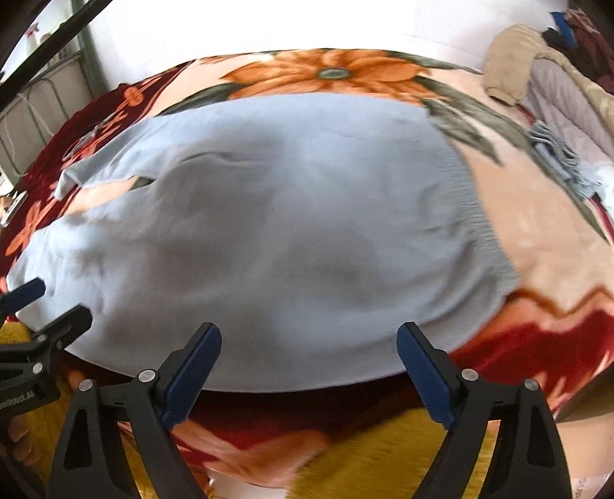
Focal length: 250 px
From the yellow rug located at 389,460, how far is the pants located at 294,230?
16.7cm.

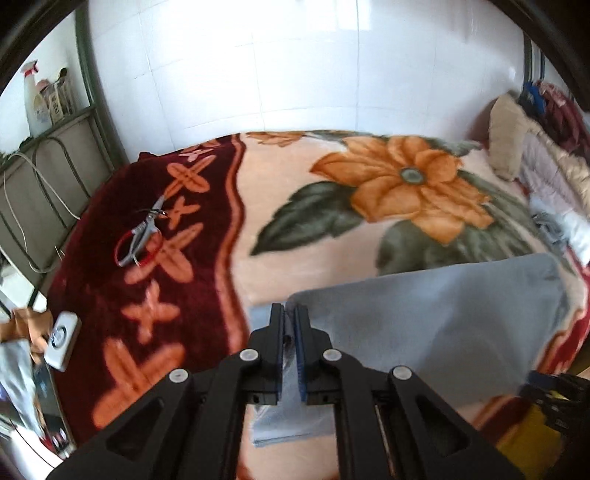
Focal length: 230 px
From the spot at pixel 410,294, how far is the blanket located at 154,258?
39.3cm.

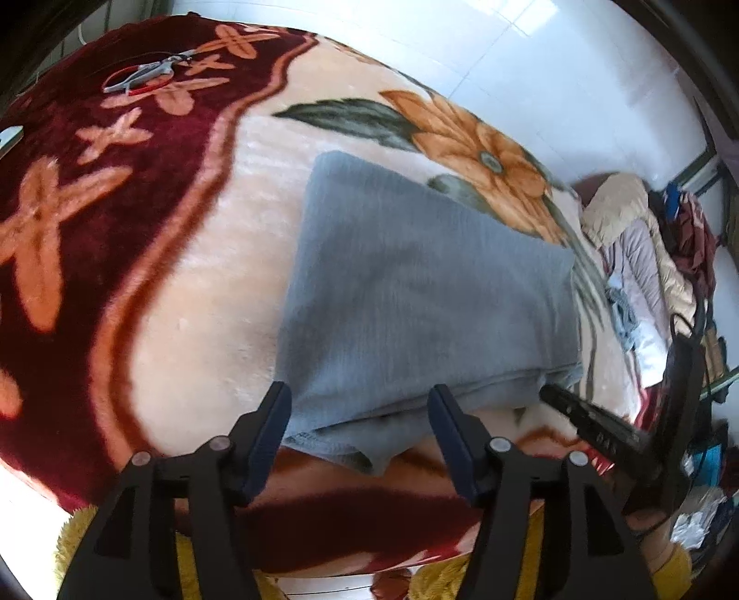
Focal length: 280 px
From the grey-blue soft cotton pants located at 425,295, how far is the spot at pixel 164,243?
17.9cm.

